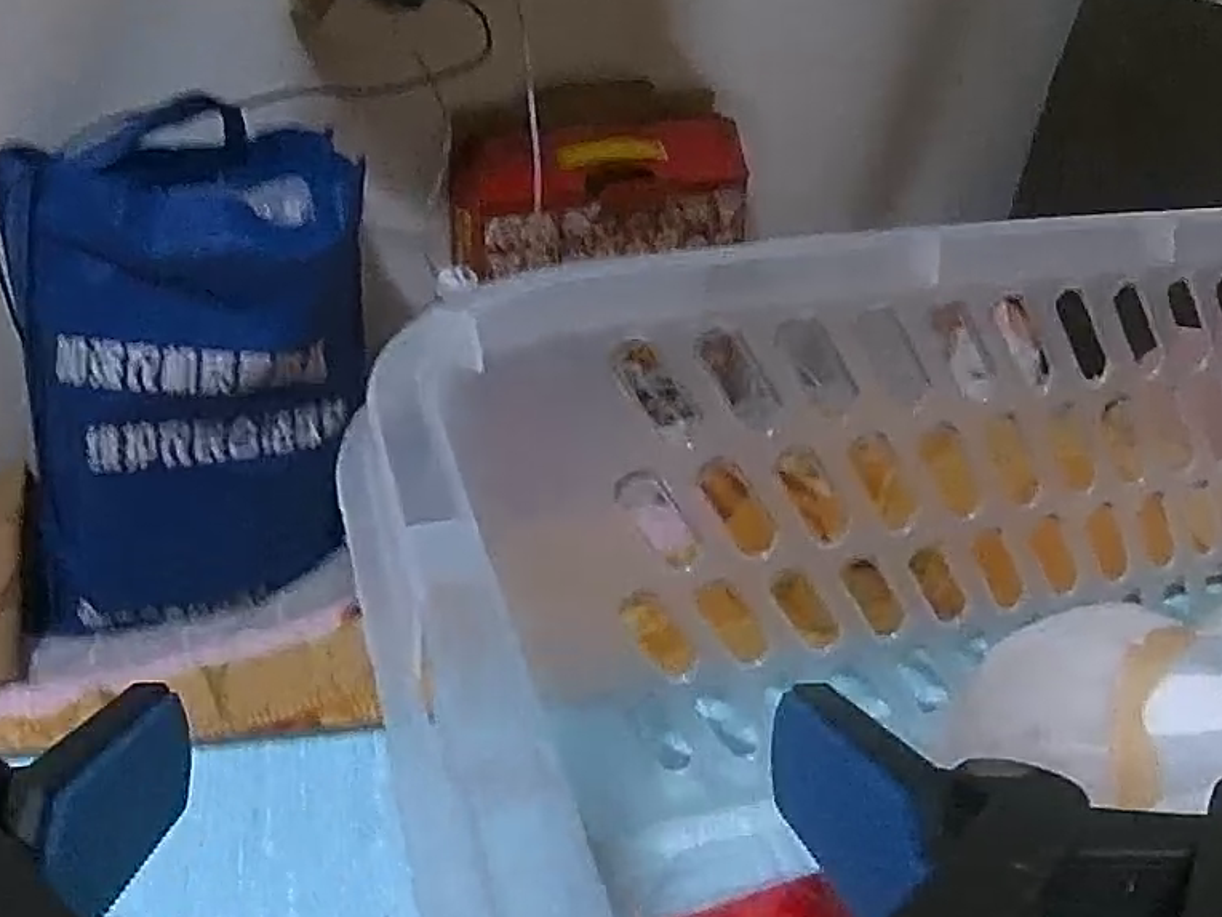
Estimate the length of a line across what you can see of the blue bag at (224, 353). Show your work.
Physical span: about 24.7 cm
Edge pixels: (24, 378), (365, 336)
Span in pixels = sqrt((365 - 24)^2 + (378 - 336)^2) = 344 px
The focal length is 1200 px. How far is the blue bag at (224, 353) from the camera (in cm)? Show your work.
Distance = focal length * physical span / span in pixels = 1200 * 24.7 / 344 = 86.2 cm
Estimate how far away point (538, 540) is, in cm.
22.0
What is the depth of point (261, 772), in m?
0.283
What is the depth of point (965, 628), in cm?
25.1
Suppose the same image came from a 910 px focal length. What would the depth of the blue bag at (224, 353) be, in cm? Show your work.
Distance = focal length * physical span / span in pixels = 910 * 24.7 / 344 = 65.3 cm
